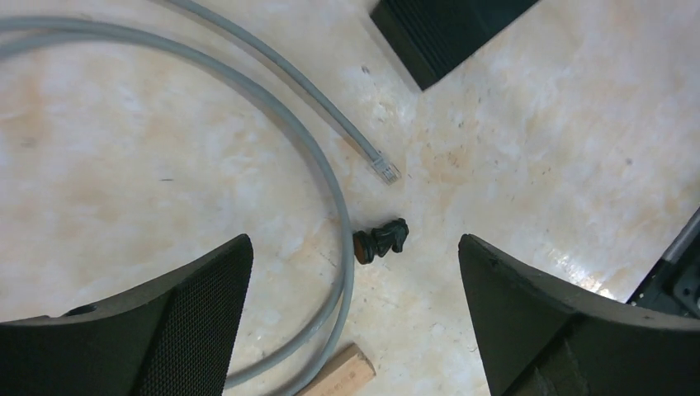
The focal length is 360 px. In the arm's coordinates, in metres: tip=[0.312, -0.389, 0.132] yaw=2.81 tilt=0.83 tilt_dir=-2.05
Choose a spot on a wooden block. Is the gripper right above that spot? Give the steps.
Wooden block: pixel (348, 371)
Where the gripper would land: (331, 216)
Gap right in the picture ≈ 0.012 m
Gap up in the picture ≈ -0.113 m
Picture right, in the arm's axes = (cos(yaw), sin(yaw)) = (cos(2.81), sin(2.81)) = (-0.946, 0.326)
Picture up, in the arm's axes = (-sin(yaw), cos(yaw)) = (-0.326, -0.946)
Move = gap right × picture right + gap up × picture up = 0.012 × (-0.946, 0.326) + (-0.113) × (-0.326, -0.946) = (0.025, 0.111) m
Target = tip + move = (0.312, -0.389) + (0.025, 0.111) = (0.337, -0.278) m
Distance to move = √(0.025² + 0.111²) = 0.114 m
Lined up (within 0.02 m)? 0.114 ≥ 0.02, so no
